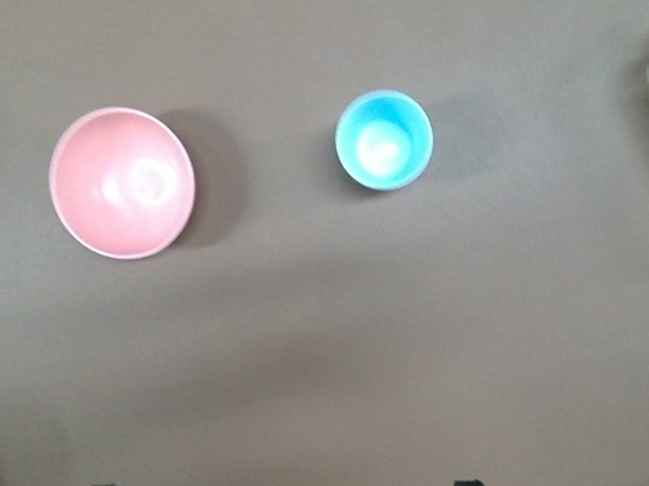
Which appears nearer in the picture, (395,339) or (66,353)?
(395,339)

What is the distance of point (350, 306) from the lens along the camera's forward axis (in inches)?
21.84

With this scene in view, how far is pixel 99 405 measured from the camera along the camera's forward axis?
59.2cm

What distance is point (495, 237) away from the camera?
536 mm

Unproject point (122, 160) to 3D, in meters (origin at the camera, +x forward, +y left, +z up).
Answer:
(0.550, 0.193, 0.078)

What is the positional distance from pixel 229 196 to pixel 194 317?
0.128m

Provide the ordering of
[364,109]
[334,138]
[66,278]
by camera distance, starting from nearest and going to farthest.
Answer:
[364,109] < [334,138] < [66,278]

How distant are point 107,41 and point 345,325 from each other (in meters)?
0.359

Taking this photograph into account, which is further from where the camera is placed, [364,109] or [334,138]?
[334,138]

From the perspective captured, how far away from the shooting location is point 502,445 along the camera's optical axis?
54.9 cm

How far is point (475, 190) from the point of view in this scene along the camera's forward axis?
534 mm

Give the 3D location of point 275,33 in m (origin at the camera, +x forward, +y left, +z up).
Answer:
(0.543, 0.046, 0.195)

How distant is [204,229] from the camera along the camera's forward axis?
1.853ft

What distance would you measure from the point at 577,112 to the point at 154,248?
0.404 metres

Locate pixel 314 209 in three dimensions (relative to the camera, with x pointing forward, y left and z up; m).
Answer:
(0.552, 0.009, 0.032)

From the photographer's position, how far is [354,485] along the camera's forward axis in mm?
567

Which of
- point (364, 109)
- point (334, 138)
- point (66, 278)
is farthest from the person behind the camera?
point (66, 278)

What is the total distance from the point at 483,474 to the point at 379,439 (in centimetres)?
11.0

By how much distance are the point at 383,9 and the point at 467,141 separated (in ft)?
0.467

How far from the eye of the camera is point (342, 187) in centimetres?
54.7

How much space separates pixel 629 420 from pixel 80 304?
56.1 centimetres

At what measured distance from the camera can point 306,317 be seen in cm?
56.0
